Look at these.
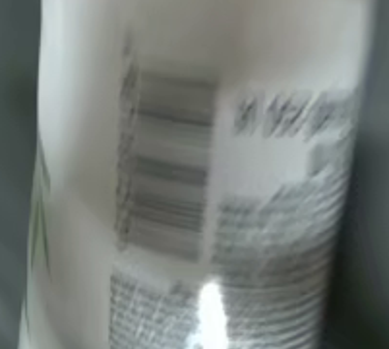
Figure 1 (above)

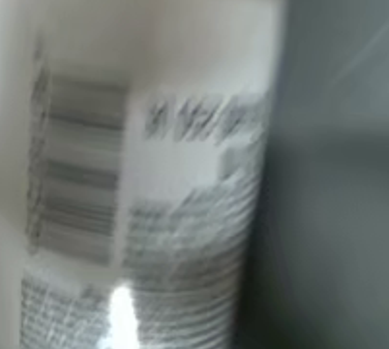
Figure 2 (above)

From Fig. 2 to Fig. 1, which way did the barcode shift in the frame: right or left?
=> right
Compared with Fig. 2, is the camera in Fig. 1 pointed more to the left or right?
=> left
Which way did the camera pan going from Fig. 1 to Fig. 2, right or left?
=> right
